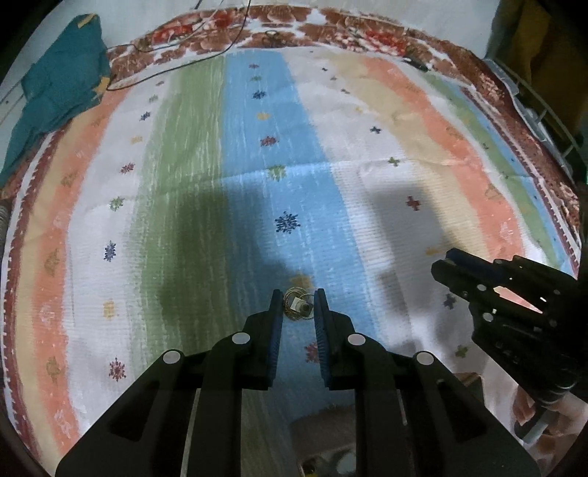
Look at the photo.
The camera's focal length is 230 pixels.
I'd like to know how much farther the striped cloth located at x=368, y=110 is than the spot at x=309, y=372 from where the camera is. In millimetres, please. No need to be exact. Reply in plain English.
=> Close to 139 mm.
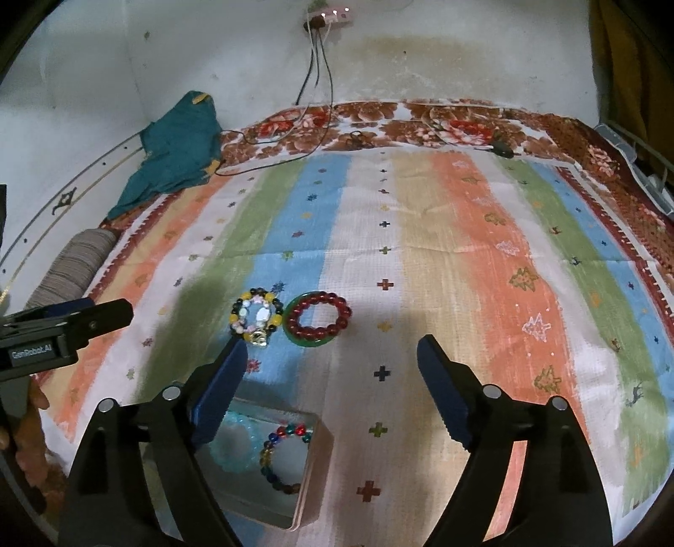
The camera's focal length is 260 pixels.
I'd like to know how much farther the stained white wall located at x=421, y=63 is than the spot at x=202, y=336 from where the camera is. In millimetres, please. No need to be exact. Reply in plain English.
=> Close to 349 mm.
